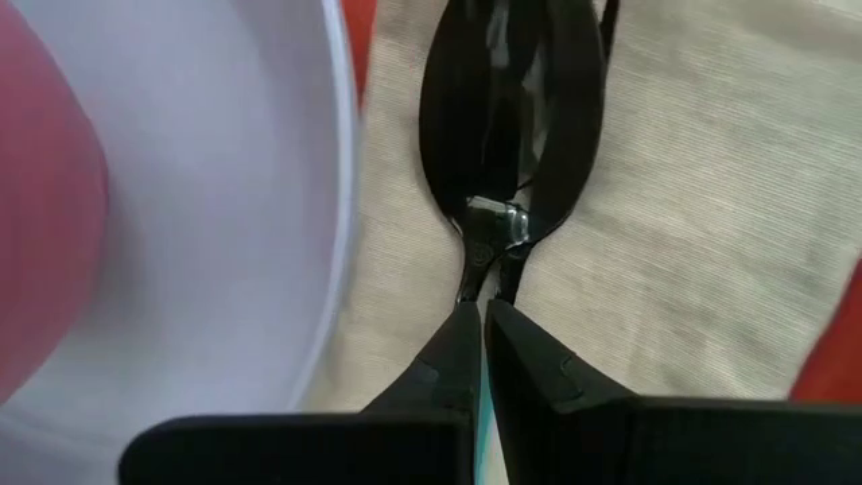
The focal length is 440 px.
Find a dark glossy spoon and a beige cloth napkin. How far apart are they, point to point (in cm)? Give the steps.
Dark glossy spoon: at (513, 86), depth ≈ 10.5 cm
Beige cloth napkin: at (683, 280), depth ≈ 10.3 cm
Gap in the image plane ≈ 6.2 cm
Depth gap = 10.5 − 10.3 = 0.2 cm
Total distance = √(gap in the image plane² + depth gap²) = √(6.2² + 0.2²) = 6.2 cm
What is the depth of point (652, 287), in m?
0.105
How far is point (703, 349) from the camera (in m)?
0.105
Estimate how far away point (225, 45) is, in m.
0.119
